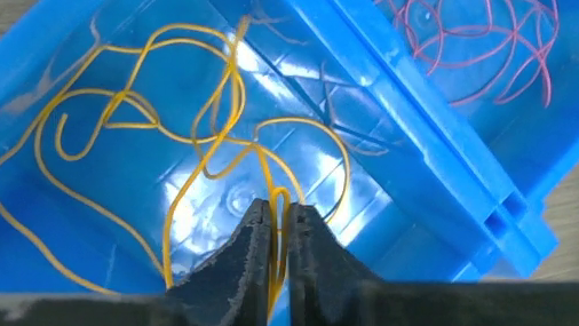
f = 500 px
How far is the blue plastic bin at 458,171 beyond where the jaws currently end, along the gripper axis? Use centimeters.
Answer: 3.5 centimeters
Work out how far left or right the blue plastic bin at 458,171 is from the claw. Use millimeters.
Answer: Right: 66 millimeters
